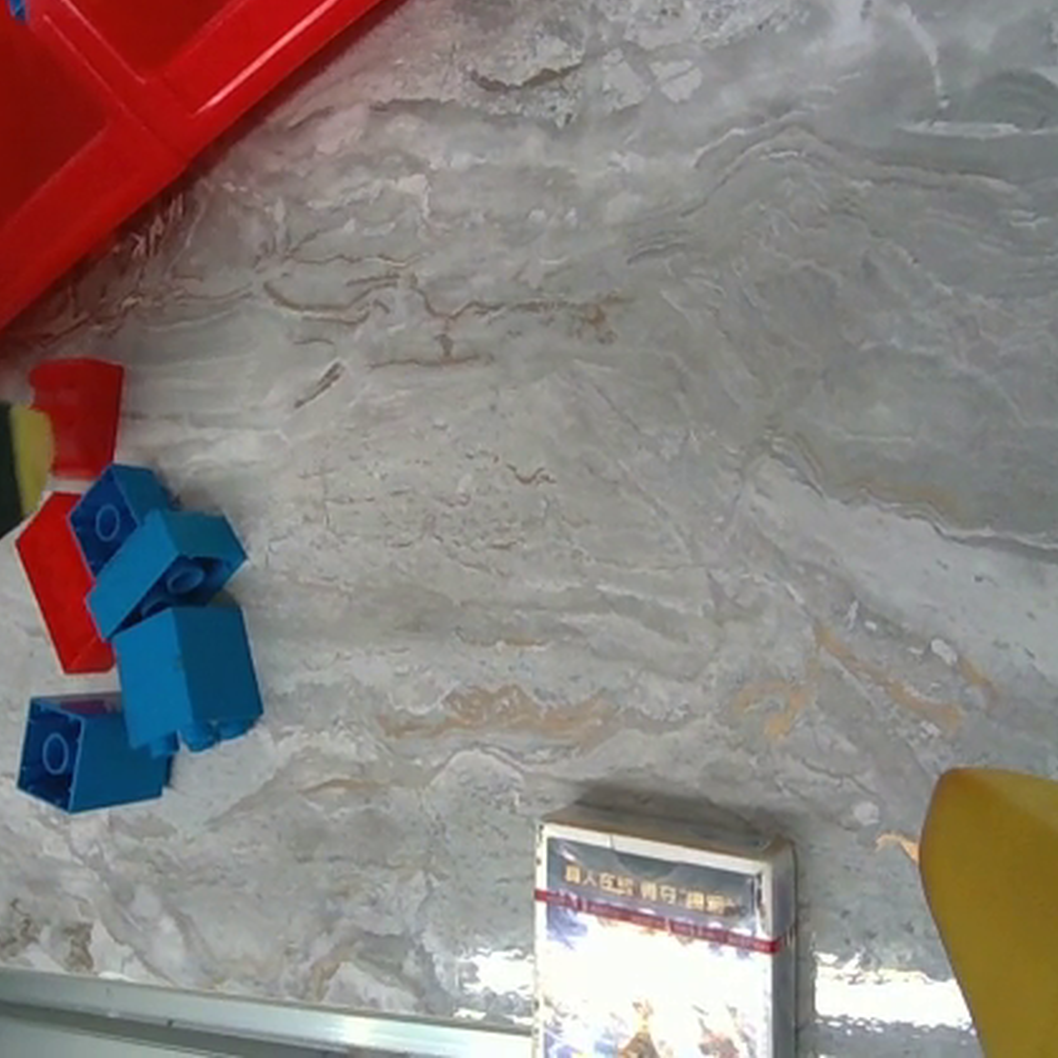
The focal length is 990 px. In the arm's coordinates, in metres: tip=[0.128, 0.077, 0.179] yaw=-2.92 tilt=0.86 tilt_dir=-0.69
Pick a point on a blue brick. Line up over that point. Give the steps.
Blue brick: pixel (180, 558)
Where the gripper would land: (861, 717)
Error right in the picture: about -0.205 m
Error up in the picture: about 0.049 m
Picture right, in the arm's axes = (cos(yaw), sin(yaw)) = (cos(-2.92), sin(-2.92)) = (-0.976, -0.220)
Picture up, in the arm's axes = (-sin(yaw), cos(yaw)) = (0.220, -0.976)
Move = error right * picture right + error up * picture up = -0.205 * (-0.976, -0.220) + 0.049 * (0.220, -0.976) = (0.211, -0.003) m
New position = tip + move = (0.128, 0.077) + (0.211, -0.003) = (0.339, 0.074) m
Distance to move = sqrt(0.211^2 + (-0.003)^2) = 0.211 m
Lined up to begin with (within 0.02 m)? 0.211 >= 0.02, so no
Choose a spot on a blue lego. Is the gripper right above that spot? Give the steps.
Blue lego: pixel (79, 760)
Where the gripper would land: (861, 717)
Error right in the picture: about -0.231 m
Error up in the picture: about -0.016 m
Picture right, in the arm's axes = (cos(yaw), sin(yaw)) = (cos(-2.92), sin(-2.92)) = (-0.976, -0.220)
Picture up, in the arm's axes = (-sin(yaw), cos(yaw)) = (0.220, -0.976)
Move = error right * picture right + error up * picture up = -0.231 * (-0.976, -0.220) + (-0.016) * (0.220, -0.976) = (0.222, 0.066) m
New position = tip + move = (0.128, 0.077) + (0.222, 0.066) = (0.350, 0.143) m
Distance to move = sqrt(0.222^2 + 0.066^2) = 0.232 m
Lined up (within 0.02 m)? 0.232 >= 0.02, so no
